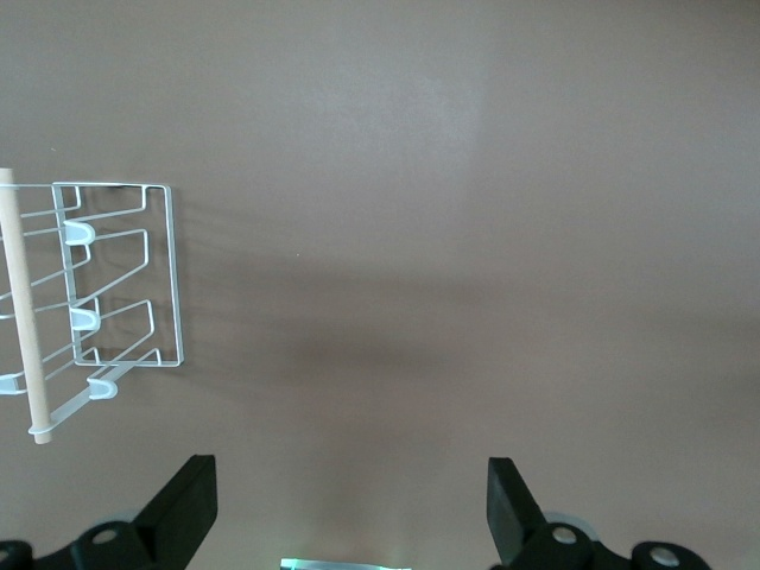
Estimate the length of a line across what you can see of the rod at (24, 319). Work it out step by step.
True size: about 25.2 cm
Opposite edges: (2, 167), (43, 443)
Size in pixels = sqrt((43 - 2)^2 + (443 - 167)^2) = 279 px
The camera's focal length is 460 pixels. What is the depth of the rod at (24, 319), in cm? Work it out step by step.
Distance = focal length * true size / size in pixels = 460 * 25.2 / 279 = 41.5 cm
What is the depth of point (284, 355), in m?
0.59
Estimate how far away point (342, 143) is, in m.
0.53
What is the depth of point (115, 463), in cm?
63.0
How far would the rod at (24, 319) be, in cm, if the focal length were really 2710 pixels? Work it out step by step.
Distance = focal length * true size / size in pixels = 2710 * 25.2 / 279 = 244.8 cm
